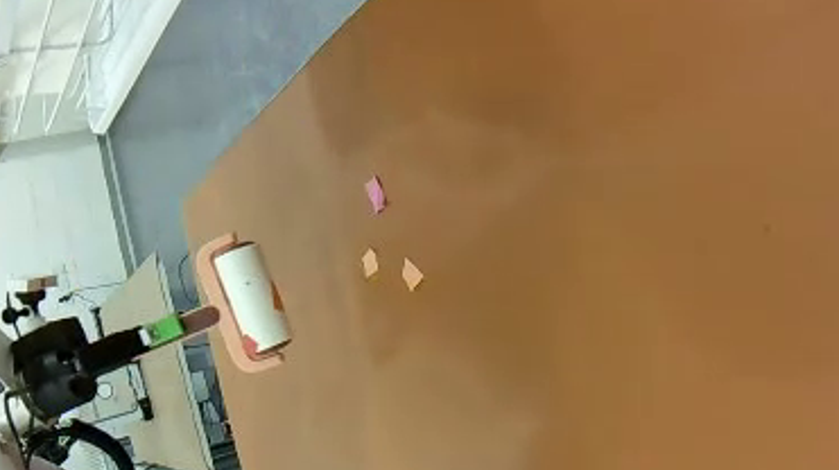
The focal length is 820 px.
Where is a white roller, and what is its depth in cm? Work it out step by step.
Pixel: (247, 281)
Endpoints: (234, 249), (271, 349)
Size in pixels = √((271 − 234)² + (349 − 249)²) = 107 px
Physical size ≈ 10.4 cm
Distance from the camera = focal length × physical size ÷ size in pixels = 820 × 10.4 ÷ 107 = 79.7 cm
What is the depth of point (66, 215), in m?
3.908
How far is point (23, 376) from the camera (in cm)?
75.6
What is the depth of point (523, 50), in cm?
53.6
